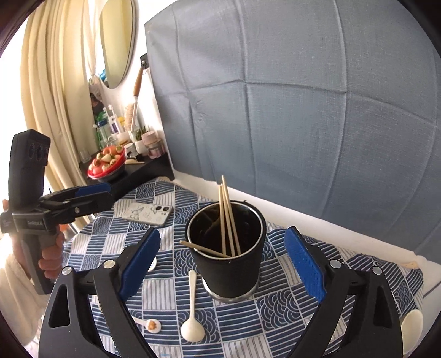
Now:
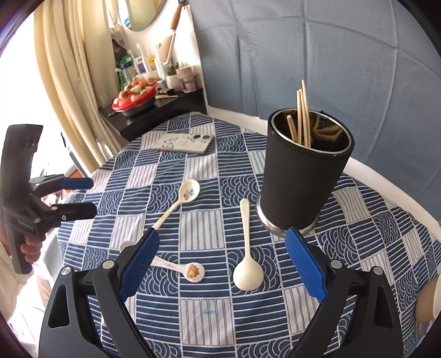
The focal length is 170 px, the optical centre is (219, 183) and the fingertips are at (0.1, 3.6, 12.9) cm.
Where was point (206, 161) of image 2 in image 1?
[164, 234]
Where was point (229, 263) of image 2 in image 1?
[178, 321]
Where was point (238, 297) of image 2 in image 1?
[185, 346]
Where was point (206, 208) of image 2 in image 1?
[162, 276]
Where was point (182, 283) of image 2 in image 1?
[145, 333]
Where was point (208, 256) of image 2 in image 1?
[163, 315]
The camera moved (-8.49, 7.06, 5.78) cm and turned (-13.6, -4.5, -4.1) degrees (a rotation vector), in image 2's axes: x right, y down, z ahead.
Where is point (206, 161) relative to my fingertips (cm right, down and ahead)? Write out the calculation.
In image 1: (164, 234)
Lens distortion: too large to triangulate
Depth ≈ 37.8 cm
Right of the camera = (x - centre x) · depth / focal length = (206 - 219) · 37.8 / 170 = -2.9 cm
Down from the camera = (y - centre y) · depth / focal length = (161 - 183) · 37.8 / 170 = -4.9 cm
Offset = (right, down, depth) - fingertips = (-2.9, -4.9, 37.8) - (0.1, 3.6, 12.9) = (-3.0, -8.5, 24.9) cm
If I closed now, would that point be between the fingertips? no
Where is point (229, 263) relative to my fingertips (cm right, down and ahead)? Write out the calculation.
In image 1: (178, 321)
Lens distortion: too large to triangulate
Depth ≈ 23.0 cm
Right of the camera ≈ 1.4 cm
Down from the camera ≈ 11.8 cm
Offset = (right, down, depth) - fingertips = (1.4, 11.8, 23.0) - (0.1, 3.6, 12.9) = (1.3, 8.2, 10.1) cm
If I closed now, would that point be between the fingertips? no
